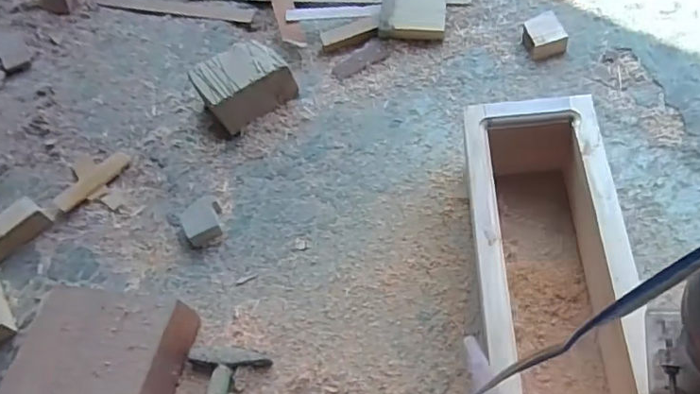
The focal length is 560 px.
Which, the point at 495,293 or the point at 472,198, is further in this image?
the point at 472,198

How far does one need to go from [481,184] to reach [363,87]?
0.331m

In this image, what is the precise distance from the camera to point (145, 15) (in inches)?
42.11

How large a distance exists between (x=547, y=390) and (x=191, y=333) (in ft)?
1.337

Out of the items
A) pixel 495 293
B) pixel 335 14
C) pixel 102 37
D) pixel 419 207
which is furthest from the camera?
pixel 102 37

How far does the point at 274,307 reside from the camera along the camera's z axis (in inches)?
27.11

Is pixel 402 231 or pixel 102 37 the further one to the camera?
pixel 102 37

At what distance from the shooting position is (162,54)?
99.9 centimetres

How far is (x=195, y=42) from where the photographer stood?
1.006 m

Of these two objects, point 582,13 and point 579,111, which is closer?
point 579,111

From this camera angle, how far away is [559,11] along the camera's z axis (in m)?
0.854

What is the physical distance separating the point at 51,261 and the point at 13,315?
0.265 feet

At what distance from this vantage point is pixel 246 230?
76.5cm

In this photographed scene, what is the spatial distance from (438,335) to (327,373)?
0.131m

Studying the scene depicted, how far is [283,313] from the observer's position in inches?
26.81

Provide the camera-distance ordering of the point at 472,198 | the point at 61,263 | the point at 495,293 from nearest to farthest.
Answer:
the point at 495,293, the point at 472,198, the point at 61,263

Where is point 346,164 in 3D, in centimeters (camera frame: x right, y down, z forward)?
(-0.1, -4.3, 79.4)

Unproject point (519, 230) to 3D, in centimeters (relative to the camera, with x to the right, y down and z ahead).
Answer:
(21.0, 4.1, 66.9)

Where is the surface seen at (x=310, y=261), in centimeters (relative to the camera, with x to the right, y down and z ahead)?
(-4.6, 8.2, 71.7)

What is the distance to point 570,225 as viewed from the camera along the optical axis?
25.80 inches

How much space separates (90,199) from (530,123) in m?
0.610

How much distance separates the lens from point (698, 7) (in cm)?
79.9

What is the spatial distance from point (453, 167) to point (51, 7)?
2.624ft
